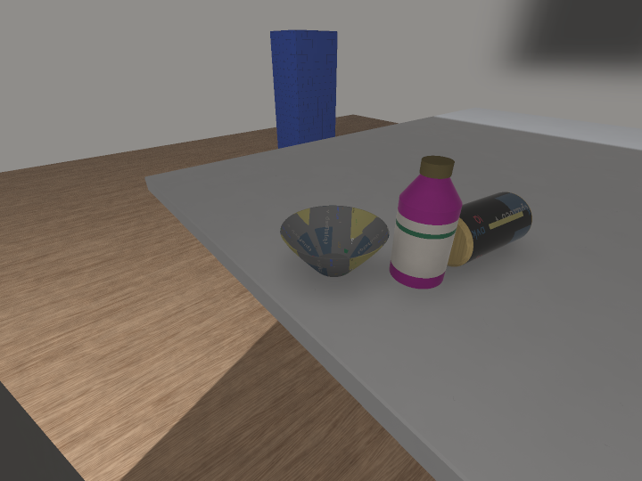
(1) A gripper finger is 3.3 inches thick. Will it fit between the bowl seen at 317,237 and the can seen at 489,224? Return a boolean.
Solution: false
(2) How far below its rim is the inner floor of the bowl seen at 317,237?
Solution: 1.9 inches
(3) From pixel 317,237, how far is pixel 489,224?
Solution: 7.8 inches
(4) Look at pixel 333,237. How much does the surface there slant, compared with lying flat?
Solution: 51°
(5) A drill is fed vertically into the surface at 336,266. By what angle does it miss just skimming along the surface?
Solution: 36°
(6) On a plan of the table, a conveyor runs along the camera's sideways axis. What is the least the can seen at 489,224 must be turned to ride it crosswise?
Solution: 59°
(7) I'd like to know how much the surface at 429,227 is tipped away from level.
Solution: 90°
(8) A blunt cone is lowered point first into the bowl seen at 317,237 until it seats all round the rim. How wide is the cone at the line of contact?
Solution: 4.7 inches
